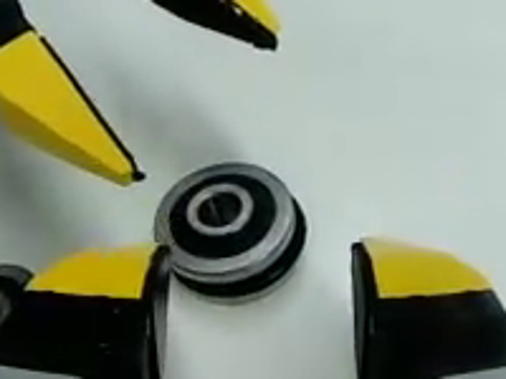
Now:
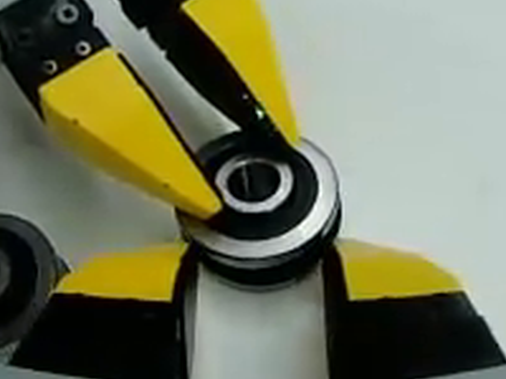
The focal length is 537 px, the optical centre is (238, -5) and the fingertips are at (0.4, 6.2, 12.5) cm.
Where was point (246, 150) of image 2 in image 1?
[214, 182]
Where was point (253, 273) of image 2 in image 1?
[218, 287]
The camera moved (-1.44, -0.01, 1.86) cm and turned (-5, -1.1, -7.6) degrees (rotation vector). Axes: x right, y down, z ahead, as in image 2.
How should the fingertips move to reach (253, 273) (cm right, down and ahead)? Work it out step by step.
Match in image 1: (218, 287)
Lens distortion: too large to triangulate
Depth by eye ~ 11.4 cm
Right of the camera ~ 0.3 cm
Down from the camera ~ 6.5 cm
From the fingertips = (right, down, depth) - fingertips = (0.3, 6.5, 11.4) - (0.4, 6.2, 12.5) = (-0.1, 0.3, -1.1) cm
Would the fingertips close on that exact spot? yes
